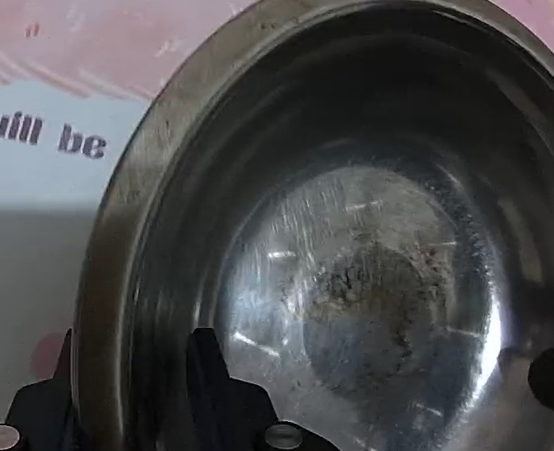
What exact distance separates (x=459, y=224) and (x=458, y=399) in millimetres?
61

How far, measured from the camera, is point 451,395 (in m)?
0.164

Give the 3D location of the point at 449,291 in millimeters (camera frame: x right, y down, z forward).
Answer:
(61, 23, 166)

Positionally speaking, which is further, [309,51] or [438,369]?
[438,369]

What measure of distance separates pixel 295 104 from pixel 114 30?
0.211ft

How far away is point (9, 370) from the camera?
4.74 inches

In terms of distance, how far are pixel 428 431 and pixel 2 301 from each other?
0.146 metres

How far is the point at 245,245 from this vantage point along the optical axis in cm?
14.0

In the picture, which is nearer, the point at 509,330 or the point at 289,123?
the point at 289,123

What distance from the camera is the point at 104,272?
0.082m

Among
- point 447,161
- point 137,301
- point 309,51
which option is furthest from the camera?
point 447,161

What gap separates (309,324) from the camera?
148 mm

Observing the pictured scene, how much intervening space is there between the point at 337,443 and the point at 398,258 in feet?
0.202

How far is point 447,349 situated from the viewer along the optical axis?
16.5 centimetres

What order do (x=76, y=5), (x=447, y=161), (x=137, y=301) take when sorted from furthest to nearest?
1. (x=447, y=161)
2. (x=76, y=5)
3. (x=137, y=301)

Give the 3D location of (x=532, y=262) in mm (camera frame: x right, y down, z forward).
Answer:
(96, 13, 165)

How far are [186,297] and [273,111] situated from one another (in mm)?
52

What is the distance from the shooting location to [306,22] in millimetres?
102

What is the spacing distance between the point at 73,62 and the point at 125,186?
74 millimetres

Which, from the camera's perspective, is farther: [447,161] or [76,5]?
[447,161]

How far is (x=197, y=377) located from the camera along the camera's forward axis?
99 mm

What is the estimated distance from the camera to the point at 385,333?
15.7 centimetres

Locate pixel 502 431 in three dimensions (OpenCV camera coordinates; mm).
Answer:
(87, 73, 158)
